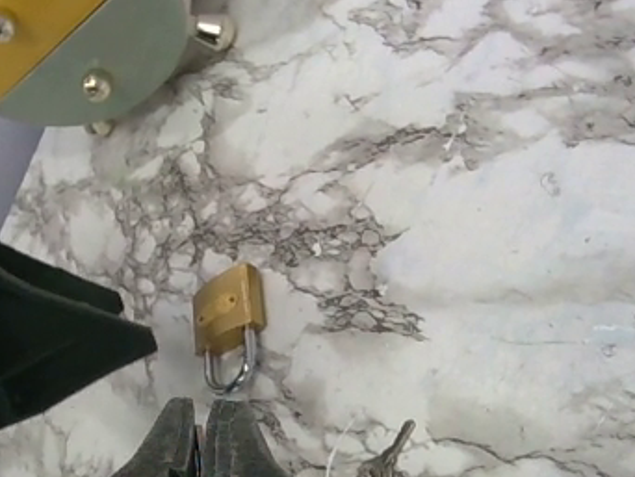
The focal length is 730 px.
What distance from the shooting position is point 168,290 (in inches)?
18.87

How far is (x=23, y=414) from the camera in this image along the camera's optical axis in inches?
12.58

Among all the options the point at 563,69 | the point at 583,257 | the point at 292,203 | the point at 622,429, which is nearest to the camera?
the point at 622,429

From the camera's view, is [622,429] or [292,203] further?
[292,203]

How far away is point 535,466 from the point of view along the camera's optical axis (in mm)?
271

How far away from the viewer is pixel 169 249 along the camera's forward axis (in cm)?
49.6

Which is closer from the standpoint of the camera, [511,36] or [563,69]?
[563,69]

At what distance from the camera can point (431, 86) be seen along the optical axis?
1.270ft

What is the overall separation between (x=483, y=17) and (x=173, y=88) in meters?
0.277

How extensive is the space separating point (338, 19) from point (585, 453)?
0.989ft

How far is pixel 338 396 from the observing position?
0.347 metres

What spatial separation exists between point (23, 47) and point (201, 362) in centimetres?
26.2

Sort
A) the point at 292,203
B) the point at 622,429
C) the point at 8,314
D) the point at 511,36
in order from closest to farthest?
the point at 622,429
the point at 8,314
the point at 511,36
the point at 292,203

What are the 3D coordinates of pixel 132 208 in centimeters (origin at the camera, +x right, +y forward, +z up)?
(-14.2, 55.5, 2.3)

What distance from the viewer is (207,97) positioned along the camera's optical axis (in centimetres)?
53.7

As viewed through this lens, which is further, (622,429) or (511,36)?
(511,36)

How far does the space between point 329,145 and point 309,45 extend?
0.085 m

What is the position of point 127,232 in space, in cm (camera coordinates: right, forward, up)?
(-14.4, 54.6, 0.4)

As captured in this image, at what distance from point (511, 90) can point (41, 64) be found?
0.338 meters

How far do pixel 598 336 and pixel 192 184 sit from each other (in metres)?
0.307

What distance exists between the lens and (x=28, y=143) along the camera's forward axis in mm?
769

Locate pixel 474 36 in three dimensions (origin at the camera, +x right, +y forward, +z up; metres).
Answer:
(0.076, 0.381, 0.098)

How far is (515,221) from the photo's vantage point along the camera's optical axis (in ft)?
1.054
